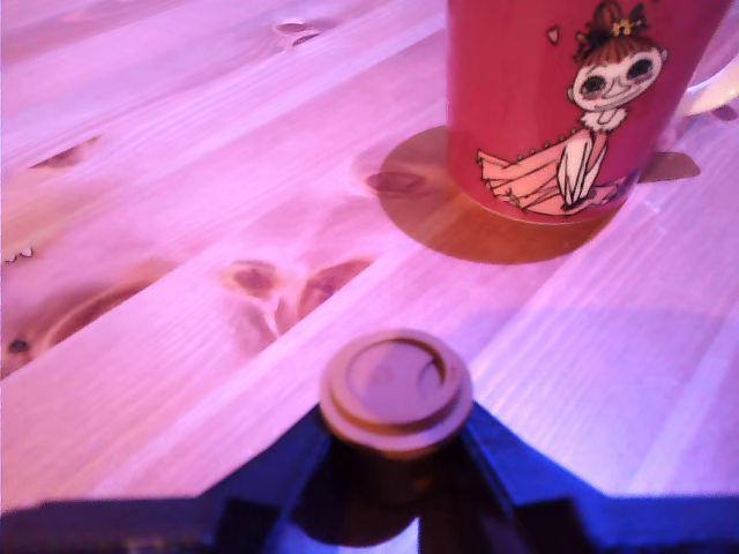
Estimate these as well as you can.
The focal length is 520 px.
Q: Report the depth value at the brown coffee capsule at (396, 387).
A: 9.3 cm
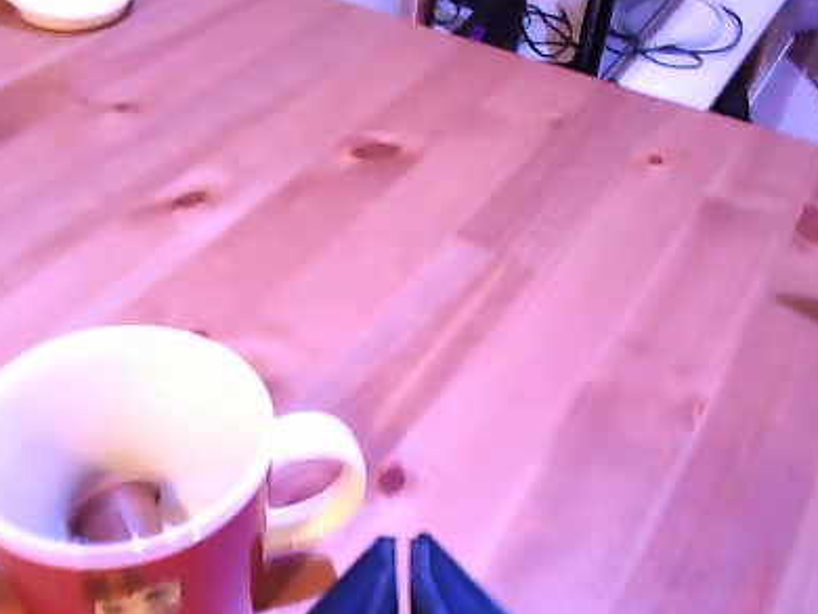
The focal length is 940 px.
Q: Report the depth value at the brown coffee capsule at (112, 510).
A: 30.2 cm
